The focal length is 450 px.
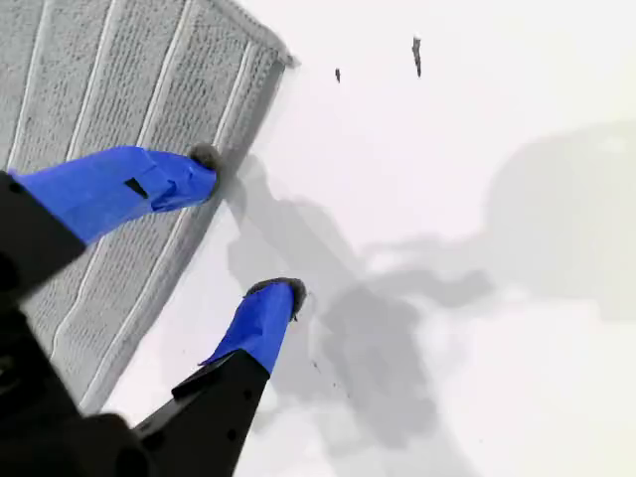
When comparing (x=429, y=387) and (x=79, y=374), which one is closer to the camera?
(x=429, y=387)

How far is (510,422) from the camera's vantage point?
0.156 metres

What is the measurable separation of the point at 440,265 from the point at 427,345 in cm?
3.0

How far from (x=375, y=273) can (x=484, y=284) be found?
0.117ft

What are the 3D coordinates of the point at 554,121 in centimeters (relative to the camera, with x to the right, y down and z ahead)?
(6.4, -3.2, 12.4)

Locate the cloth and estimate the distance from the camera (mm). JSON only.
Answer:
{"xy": [99, 79], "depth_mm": 167}

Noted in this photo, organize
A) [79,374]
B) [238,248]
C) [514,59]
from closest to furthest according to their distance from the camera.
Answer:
[514,59]
[238,248]
[79,374]

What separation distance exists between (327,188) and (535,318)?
0.078 meters

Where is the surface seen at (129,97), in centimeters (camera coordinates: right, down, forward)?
(-7.0, -5.1, 16.5)

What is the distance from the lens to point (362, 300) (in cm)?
16.0

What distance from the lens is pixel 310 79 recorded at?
146 millimetres

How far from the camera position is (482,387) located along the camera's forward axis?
0.510 feet

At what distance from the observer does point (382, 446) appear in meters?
0.181

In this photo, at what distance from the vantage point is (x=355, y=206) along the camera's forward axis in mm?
152

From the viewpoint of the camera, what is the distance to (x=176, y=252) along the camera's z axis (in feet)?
0.608

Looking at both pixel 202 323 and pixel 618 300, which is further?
pixel 202 323

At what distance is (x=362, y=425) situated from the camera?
0.181 metres

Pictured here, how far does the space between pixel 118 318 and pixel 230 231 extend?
0.264 ft
